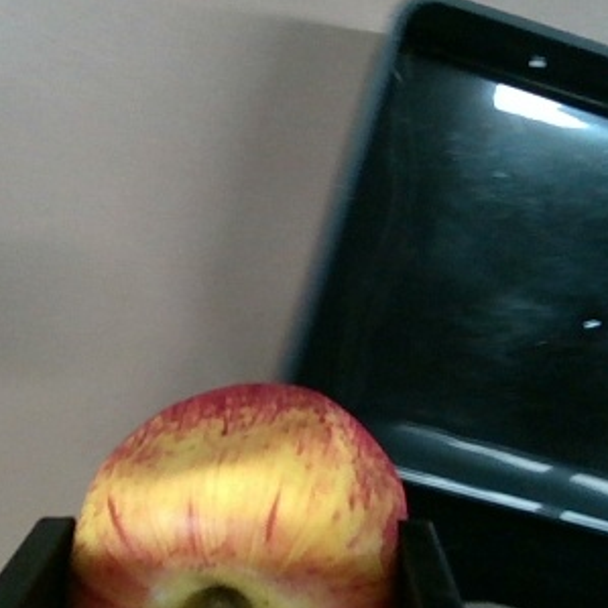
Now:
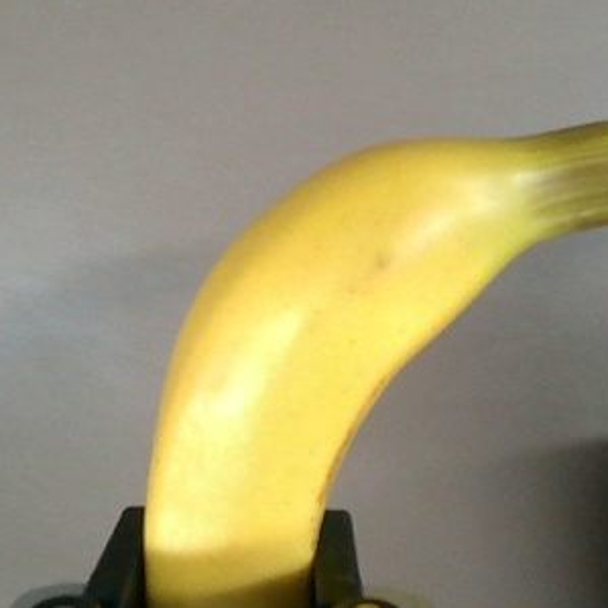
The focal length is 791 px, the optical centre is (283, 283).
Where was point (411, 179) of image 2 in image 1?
out of view
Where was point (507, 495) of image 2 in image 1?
[185, 38]
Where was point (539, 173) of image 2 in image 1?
out of view
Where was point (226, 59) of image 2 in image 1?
out of view
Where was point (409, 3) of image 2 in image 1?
out of view
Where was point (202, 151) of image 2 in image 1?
out of view
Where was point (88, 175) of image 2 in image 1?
out of view
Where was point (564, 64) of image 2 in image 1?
out of view
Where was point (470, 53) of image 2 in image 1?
out of view
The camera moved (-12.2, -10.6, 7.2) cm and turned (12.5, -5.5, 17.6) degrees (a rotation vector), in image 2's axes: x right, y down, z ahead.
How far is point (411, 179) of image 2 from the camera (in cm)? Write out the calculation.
Same point in image 1: out of view, so can't triangulate
Depth by eye ≈ 13.3 cm
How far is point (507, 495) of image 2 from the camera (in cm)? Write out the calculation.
Same point in image 1: (185, 38)
Lens distortion: small
Without the rotation = (185, 38) rotated by (-12.5, 5.5, -17.6) degrees = (222, 244)
Disparity in x = 222 − 507 = -285 px
Pixels from centre = 222 − 283 = -61 px
Depth = (focal length × move right − pixels from centre × move ahead) / disparity = (791 × (-12.2) − (-61) × 7.2) / (-285) = (-9650.2 − (-439.2)) / (-285) = -9211 / (-285) = 32.3 cm
